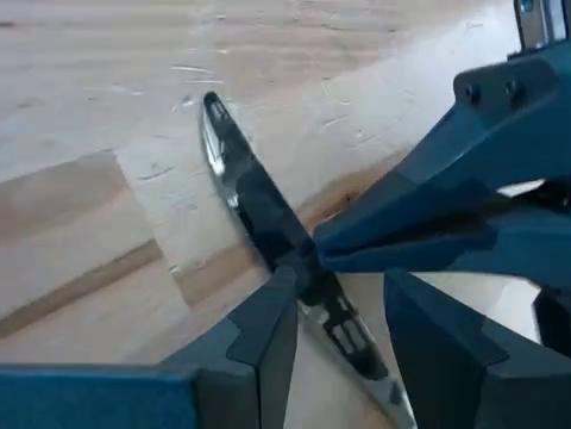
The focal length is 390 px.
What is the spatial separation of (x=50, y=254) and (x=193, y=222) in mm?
27

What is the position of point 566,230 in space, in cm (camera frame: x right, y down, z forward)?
(6.9, 0.4, 9.1)

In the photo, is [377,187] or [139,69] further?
[377,187]

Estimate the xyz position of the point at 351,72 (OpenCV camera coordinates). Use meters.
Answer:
(0.021, -0.044, 0.119)

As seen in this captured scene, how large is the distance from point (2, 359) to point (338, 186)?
8.4 centimetres

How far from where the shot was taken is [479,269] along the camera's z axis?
0.100 meters

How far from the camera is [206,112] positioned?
0.293ft

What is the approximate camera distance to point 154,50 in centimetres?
8.3

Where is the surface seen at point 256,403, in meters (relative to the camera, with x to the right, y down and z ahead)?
(-0.004, 0.027, 0.056)

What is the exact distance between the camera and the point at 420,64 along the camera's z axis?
0.143 metres

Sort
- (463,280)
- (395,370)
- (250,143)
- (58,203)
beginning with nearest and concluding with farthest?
(58,203) → (250,143) → (395,370) → (463,280)

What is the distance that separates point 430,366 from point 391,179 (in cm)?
4.9

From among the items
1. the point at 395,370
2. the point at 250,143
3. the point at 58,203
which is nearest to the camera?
the point at 58,203

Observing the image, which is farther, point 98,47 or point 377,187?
point 377,187

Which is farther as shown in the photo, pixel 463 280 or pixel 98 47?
pixel 463 280

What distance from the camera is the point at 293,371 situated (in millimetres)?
98

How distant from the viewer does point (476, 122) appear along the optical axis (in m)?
0.094

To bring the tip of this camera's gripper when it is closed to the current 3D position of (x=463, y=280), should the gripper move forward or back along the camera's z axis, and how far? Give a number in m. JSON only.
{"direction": "forward", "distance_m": 0.040}

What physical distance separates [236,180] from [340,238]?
33 mm

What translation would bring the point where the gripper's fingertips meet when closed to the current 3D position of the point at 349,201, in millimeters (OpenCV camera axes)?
(3, -24, 5)

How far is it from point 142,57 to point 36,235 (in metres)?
0.041

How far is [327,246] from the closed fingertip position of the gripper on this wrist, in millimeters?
13

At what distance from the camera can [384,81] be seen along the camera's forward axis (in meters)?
0.129

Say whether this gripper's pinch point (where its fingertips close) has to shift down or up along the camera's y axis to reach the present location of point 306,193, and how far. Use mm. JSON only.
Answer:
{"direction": "up", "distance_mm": 26}

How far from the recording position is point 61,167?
7.1 cm

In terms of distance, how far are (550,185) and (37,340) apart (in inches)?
4.68

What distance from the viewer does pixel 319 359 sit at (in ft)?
0.337
